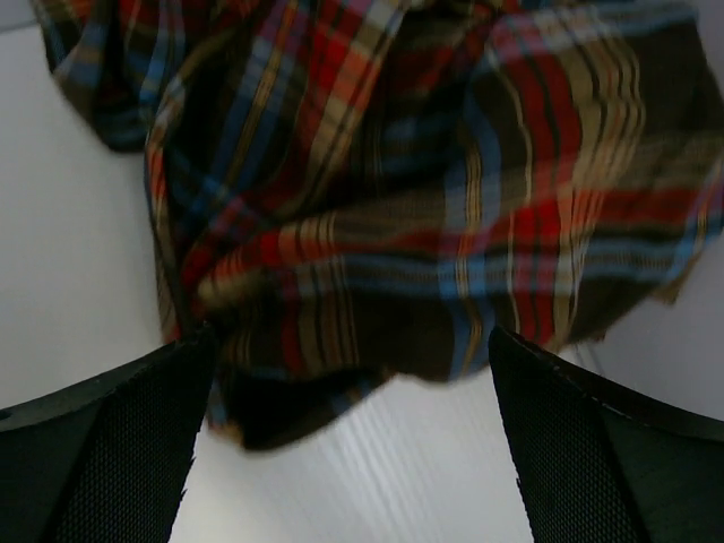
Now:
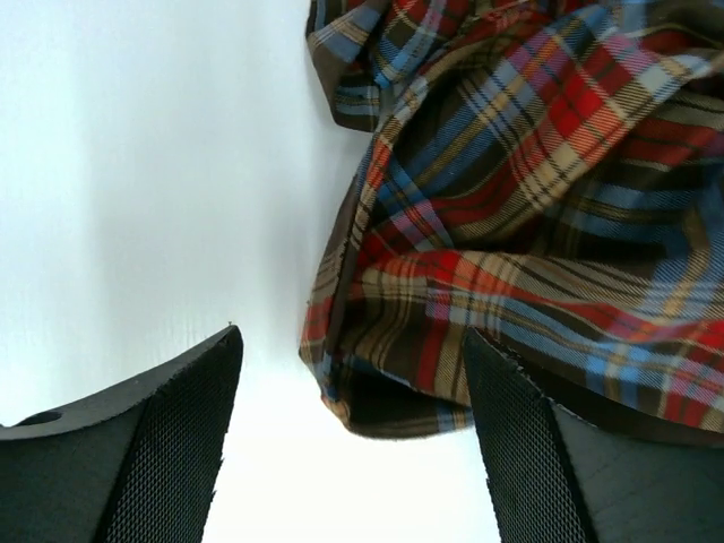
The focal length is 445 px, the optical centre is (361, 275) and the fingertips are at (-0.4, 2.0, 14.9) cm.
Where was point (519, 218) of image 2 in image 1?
[322, 182]
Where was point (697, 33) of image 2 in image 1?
out of view
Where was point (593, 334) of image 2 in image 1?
[430, 262]
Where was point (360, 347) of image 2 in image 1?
[221, 360]
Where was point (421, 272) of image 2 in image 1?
[250, 262]
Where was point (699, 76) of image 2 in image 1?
[416, 3]
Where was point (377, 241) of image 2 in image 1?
[202, 252]
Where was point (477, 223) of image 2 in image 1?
[291, 201]
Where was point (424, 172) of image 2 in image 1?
[229, 171]
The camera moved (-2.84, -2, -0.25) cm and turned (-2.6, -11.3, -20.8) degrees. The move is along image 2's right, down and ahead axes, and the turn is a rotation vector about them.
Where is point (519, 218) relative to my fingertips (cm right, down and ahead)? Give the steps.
Match in image 1: (322, 182)
Lens distortion: small
Corrected for the turn = (322, 182) rotated by (2.6, 11.3, 20.8) degrees = (448, 168)
Parallax in x = 448 - 519 = -71 px
Pixels from centre = 448 - 361 = 87 px
Depth = (focal length × move right - pixels from centre × move ahead) / parallax = (445 × (-2.84) - 87 × (-0.25)) / (-71) = (-1263.8 - (-21.75)) / (-71) = -1242.05 / (-71) = 17.5 cm
Right of the camera = (x - centre x) × depth / focal length = (519 - 361) × 17.5 / 445 = 6.2 cm
Down from the camera = (y - centre y) × depth / focal length = (218 - 275) × 17.5 / 445 = -2.2 cm
Offset = (right, down, depth) - fingertips = (6.2, -2.2, 17.5) - (-0.4, 2.0, 14.9) = (6.6, -4.2, 2.6) cm
Between the fingers? no
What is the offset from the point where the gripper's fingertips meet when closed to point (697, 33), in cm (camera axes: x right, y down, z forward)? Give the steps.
Match in image 1: out of view, so can't triangulate
Depth ≈ 15.1 cm
Right of the camera = (x - centre x) × depth / focal length = (697 - 361) × 15.1 / 445 = 11.4 cm
Down from the camera = (y - centre y) × depth / focal length = (33 - 275) × 15.1 / 445 = -8.2 cm
Offset = (right, down, depth) - fingertips = (11.4, -8.2, 15.1) - (-0.4, 2.0, 14.9) = (11.8, -10.2, 0.2) cm
Between the fingers? no
